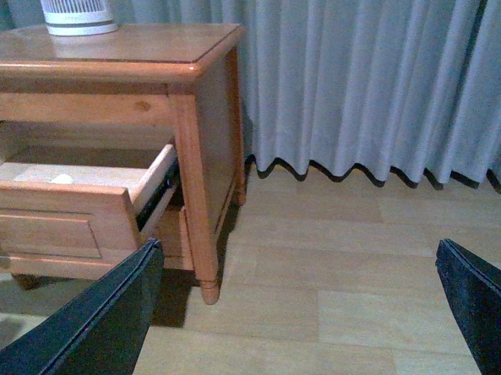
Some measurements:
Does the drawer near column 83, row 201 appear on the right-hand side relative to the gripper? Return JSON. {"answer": false}
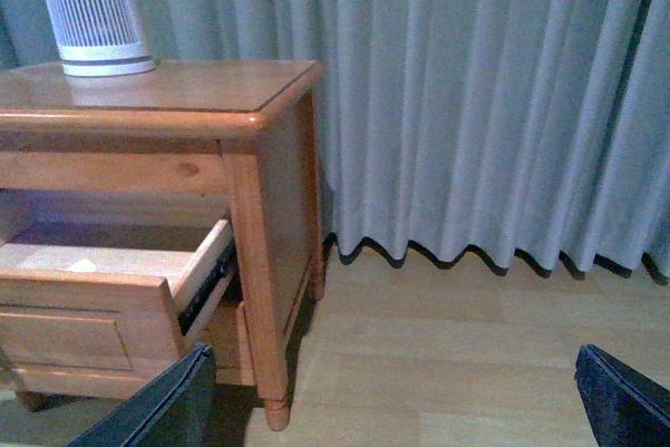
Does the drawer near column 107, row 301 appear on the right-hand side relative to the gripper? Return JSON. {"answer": false}
